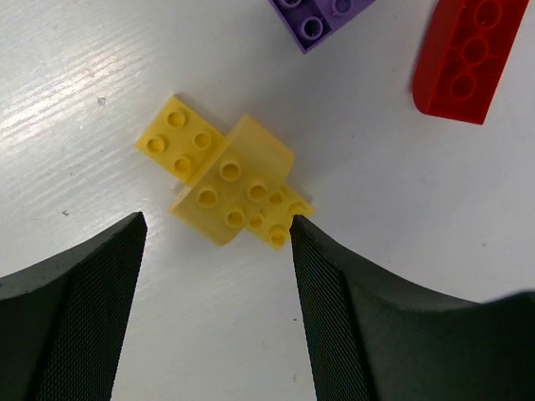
Q: If the gripper visits the red lego @ x=479, y=12 and then comes home, is the homeward part of the trip rightward as seen from the wrist camera?
A: no
Q: To push the red lego @ x=479, y=12 away from the yellow lego @ x=179, y=140, which side of the red lego @ x=479, y=12 does my hand go on, right or left, from the camera's view?
A: left
Q: Going by the picture, should the yellow lego @ x=179, y=140 be shifted left or right to make it more off-centre?
A: left
Q: Reading the photo as a north-up map, which of the yellow lego @ x=179, y=140 or the red lego @ x=479, y=12 would you reach first when walking in from its northern edge?
A: the red lego
